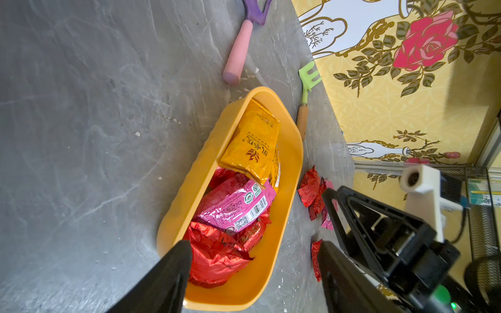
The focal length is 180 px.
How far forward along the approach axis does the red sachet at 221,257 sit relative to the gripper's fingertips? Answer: 0.051 m
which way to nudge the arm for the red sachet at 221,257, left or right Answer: Left
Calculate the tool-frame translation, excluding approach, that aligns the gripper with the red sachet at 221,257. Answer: Left by 0.030 m / down by 0.081 m
